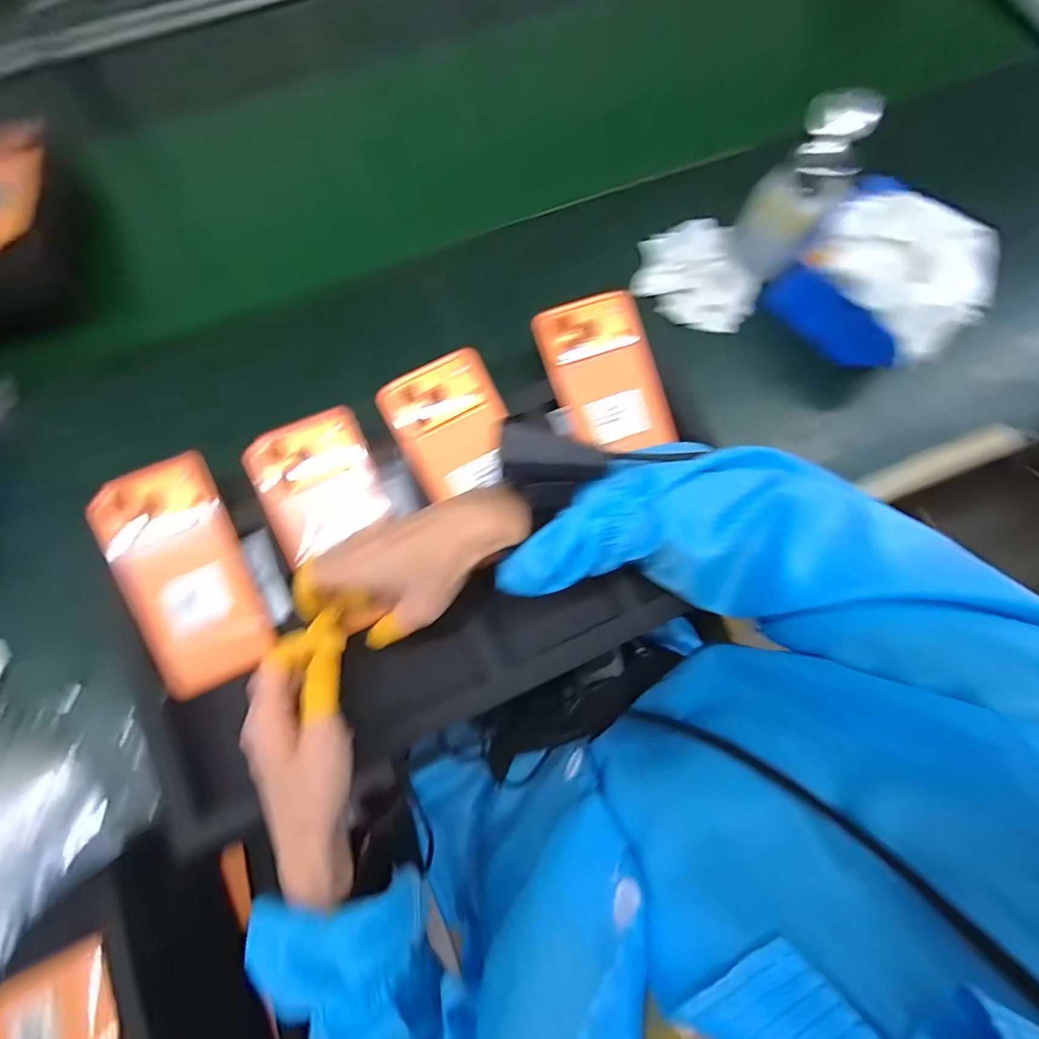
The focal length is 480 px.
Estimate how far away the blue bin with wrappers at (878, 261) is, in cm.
41.9
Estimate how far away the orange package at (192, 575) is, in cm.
36.2
